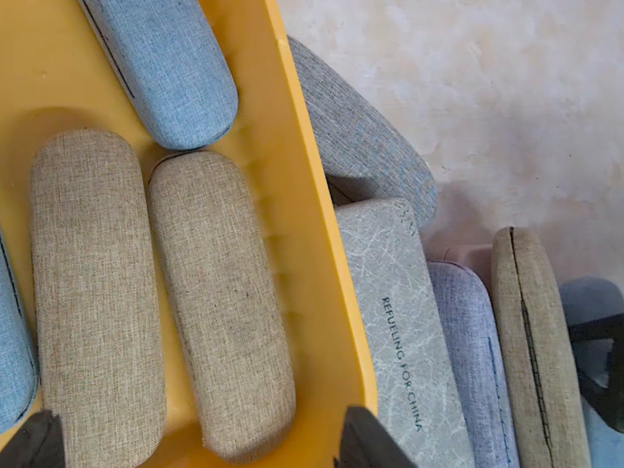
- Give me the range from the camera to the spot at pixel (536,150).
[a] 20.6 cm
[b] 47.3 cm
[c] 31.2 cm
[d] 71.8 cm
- b
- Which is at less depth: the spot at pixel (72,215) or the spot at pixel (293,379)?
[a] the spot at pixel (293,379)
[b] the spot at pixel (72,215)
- b
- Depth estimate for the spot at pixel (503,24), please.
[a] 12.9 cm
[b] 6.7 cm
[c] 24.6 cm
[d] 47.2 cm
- d
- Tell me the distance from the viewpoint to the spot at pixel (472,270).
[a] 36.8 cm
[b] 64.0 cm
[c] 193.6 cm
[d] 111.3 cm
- a
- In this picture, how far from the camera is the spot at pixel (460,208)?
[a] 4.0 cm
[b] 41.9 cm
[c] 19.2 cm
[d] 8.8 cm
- b
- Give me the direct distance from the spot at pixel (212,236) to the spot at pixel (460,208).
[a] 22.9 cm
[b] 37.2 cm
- a
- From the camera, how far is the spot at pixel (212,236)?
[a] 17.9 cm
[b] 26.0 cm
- b
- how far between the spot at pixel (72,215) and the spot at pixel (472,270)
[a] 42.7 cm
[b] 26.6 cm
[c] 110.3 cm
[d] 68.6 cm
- b
